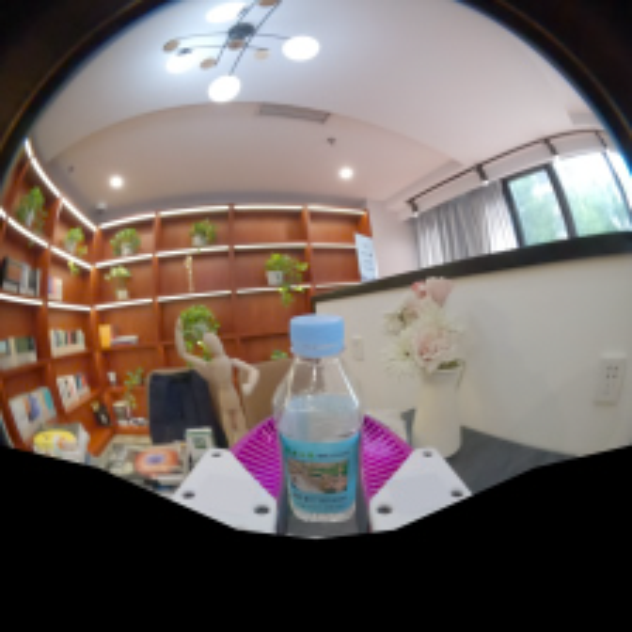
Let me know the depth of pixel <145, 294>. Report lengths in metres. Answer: approx. 2.003 m
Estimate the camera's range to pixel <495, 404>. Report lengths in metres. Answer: approx. 0.429 m
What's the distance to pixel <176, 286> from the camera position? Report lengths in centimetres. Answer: approx. 212.3 cm
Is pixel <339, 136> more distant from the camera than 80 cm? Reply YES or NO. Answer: YES
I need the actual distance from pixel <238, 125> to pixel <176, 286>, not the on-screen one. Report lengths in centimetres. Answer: approx. 158.9 cm
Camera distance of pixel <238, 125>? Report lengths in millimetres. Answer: approx. 1243 mm
